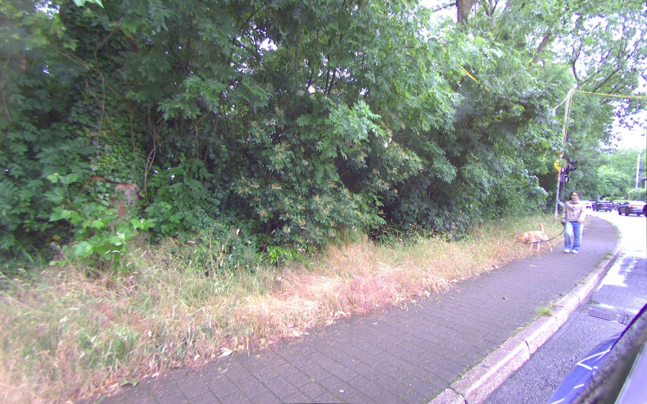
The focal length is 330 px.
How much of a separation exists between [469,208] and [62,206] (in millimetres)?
9663

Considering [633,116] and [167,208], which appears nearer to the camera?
[167,208]

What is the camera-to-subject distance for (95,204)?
144 inches

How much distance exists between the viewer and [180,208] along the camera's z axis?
4367mm

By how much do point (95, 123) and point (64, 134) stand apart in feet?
1.07

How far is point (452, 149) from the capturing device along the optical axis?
7.61m

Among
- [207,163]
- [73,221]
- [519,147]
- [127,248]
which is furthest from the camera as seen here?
[519,147]

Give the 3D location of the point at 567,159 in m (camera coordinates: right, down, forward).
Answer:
(10.74, -1.62, 14.49)

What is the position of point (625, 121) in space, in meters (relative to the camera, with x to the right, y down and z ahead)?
(21.92, -5.26, 23.90)

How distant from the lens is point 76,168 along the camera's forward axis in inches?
140

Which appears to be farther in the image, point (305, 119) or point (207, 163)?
point (207, 163)

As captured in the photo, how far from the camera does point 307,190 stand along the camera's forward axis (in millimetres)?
5374

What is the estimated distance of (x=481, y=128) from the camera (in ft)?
26.5

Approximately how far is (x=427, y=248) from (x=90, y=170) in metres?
5.44

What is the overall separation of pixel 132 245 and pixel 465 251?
545cm

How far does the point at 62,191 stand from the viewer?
3.36m

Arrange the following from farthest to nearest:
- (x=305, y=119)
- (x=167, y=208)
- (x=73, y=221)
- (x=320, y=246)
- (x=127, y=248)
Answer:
(x=320, y=246), (x=305, y=119), (x=167, y=208), (x=127, y=248), (x=73, y=221)

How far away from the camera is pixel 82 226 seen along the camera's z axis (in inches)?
133

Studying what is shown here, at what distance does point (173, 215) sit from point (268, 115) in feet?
5.84

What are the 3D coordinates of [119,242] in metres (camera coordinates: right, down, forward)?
(-1.87, 0.40, 3.14)

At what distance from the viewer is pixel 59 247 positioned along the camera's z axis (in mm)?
3593

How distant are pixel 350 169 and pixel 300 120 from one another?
7.69ft

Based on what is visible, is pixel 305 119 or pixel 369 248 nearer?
pixel 305 119
